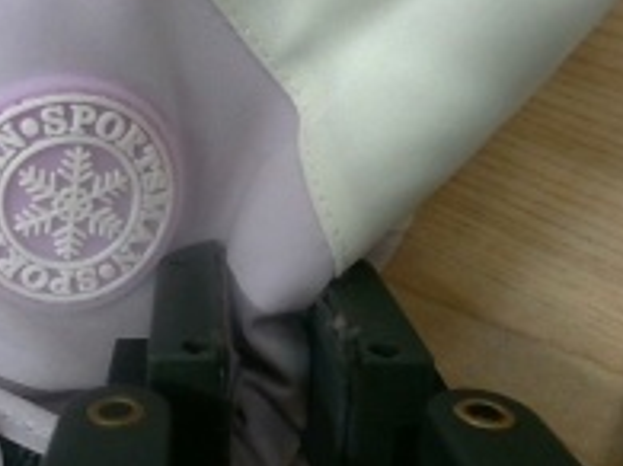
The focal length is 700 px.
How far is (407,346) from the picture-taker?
0.263 ft

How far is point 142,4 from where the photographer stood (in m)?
0.080

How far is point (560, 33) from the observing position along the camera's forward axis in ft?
0.298

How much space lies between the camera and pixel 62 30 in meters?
0.078

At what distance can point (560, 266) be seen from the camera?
0.402 ft

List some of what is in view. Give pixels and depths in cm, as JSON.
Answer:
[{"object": "snowflake badge", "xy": [65, 196], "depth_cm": 8.3}]

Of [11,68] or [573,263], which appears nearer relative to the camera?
[11,68]

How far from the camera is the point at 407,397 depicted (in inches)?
3.06

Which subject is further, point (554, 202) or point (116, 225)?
point (554, 202)

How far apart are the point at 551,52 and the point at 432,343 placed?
0.050 meters

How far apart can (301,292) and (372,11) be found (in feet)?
0.118

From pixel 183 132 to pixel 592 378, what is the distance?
0.244 feet

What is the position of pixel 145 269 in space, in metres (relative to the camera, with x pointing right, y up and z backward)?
(-0.022, -0.005, -0.089)

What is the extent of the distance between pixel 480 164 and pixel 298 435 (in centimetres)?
6.2

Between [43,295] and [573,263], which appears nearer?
[43,295]

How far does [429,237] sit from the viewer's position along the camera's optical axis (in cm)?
12.8

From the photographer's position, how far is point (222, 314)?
8.0cm

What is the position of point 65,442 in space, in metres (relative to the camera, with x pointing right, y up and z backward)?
(-0.023, -0.020, -0.061)
